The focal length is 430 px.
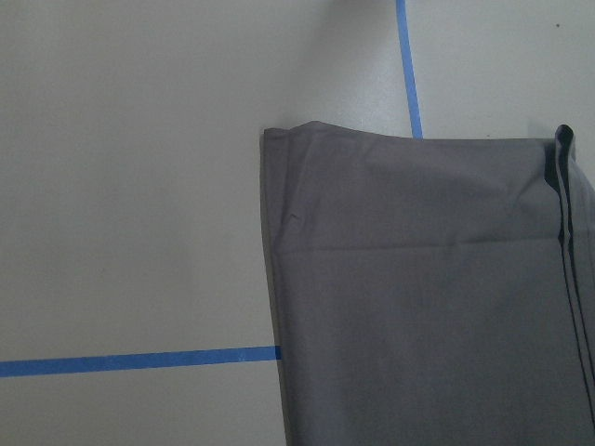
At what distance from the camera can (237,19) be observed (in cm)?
39.4

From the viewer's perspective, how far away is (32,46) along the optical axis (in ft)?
1.147

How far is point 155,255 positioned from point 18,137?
13.9cm

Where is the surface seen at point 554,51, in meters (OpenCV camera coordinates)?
(0.275, -0.186, 0.461)

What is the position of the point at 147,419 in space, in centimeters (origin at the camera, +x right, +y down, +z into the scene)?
(-10.3, 13.3, 29.6)

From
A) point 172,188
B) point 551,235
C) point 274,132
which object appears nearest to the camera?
point 172,188

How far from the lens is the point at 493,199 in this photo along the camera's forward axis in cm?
39.5

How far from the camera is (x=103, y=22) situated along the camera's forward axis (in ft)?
1.206

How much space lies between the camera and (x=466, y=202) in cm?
39.0

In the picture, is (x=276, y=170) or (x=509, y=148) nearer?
(x=276, y=170)

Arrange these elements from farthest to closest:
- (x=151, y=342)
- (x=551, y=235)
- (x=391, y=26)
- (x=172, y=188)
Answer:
(x=391, y=26), (x=551, y=235), (x=172, y=188), (x=151, y=342)

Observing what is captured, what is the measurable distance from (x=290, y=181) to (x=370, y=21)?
0.190 m

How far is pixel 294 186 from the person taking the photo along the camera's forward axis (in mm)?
360

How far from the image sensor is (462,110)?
0.417 metres

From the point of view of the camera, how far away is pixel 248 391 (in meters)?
0.313

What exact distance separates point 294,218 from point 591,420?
0.299 metres

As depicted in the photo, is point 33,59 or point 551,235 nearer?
point 33,59

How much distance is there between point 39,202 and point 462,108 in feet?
1.234

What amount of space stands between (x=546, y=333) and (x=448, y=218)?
0.416 ft

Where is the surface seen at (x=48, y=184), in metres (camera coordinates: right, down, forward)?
(-0.187, -0.031, 0.325)

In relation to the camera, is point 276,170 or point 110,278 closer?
point 110,278

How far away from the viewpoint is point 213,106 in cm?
36.7

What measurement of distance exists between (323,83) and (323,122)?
0.040 meters
